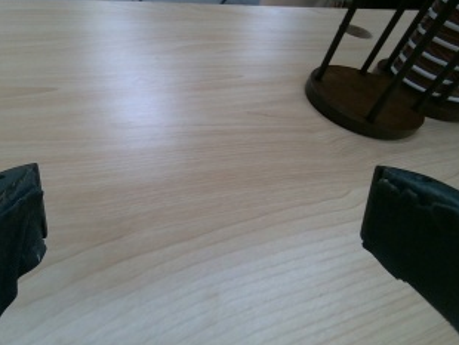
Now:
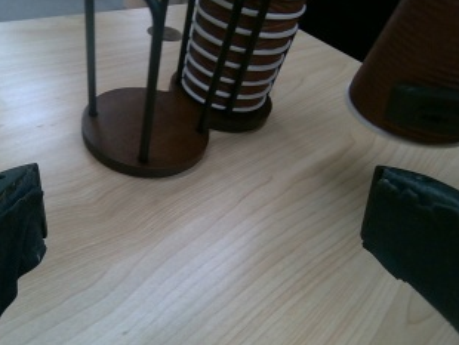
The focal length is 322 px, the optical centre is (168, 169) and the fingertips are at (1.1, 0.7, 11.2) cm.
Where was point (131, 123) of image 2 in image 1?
[351, 91]
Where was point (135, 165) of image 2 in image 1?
[363, 122]
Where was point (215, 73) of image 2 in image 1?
[450, 61]
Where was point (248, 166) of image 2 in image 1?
out of view
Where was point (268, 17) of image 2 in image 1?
out of view
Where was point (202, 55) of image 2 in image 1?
[436, 43]
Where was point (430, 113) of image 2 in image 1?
out of view
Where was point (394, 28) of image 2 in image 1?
out of view
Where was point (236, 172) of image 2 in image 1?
[450, 151]
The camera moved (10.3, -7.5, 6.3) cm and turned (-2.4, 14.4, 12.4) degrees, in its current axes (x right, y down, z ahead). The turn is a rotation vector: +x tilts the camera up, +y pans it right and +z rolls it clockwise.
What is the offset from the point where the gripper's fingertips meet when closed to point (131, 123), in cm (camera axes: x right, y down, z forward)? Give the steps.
Match in image 1: (351, 91)
Lens distortion: small
Corrected for the turn = (351, 91) rotated by (2.4, -14.4, -12.4) degrees = (238, 58)
Disparity in x = 238 − 131 = 107 px
Pixels from centre = 238 − 168 = 70 px
Depth = (focal length × move right − pixels from centre × move ahead) / disparity = (322 × 10.3 − 70 × 6.3) / 107 = (3316.6 − 441) / 107 = 2875.6 / 107 = 26.9 cm
Right of the camera = (x − centre x) × depth / focal length = (131 − 168) × 26.9 / 322 = -3.1 cm
Down from the camera = (y − centre y) × depth / focal length = (123 − 169) × 26.9 / 322 = -3.8 cm
From the fingertips = (right, down, depth) − fingertips = (-3.1, -3.8, 26.9) − (1.1, 0.7, 11.2) = (-4.2, -4.5, 15.7) cm
Between the fingers? no
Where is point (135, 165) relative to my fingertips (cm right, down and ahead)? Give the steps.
Match in image 1: (363, 122)
Lens distortion: small
Corrected for the turn = (363, 122) rotated by (2.4, -14.4, -12.4) degrees = (253, 85)
Disparity in x = 253 − 135 = 118 px
Pixels from centre = 253 − 168 = 85 px
Depth = (focal length × move right − pixels from centre × move ahead) / disparity = (322 × 10.3 − 85 × 6.3) / 118 = (3316.6 − 535.5) / 118 = 2781.1 / 118 = 23.6 cm
Right of the camera = (x − centre x) × depth / focal length = (135 − 168) × 23.6 / 322 = -2.4 cm
Down from the camera = (y − centre y) × depth / focal length = (165 − 169) × 23.6 / 322 = -0.3 cm
From the fingertips = (right, down, depth) − fingertips = (-2.4, -0.3, 23.6) − (1.1, 0.7, 11.2) = (-3.5, -1.0, 12.4) cm
Between the fingers? no
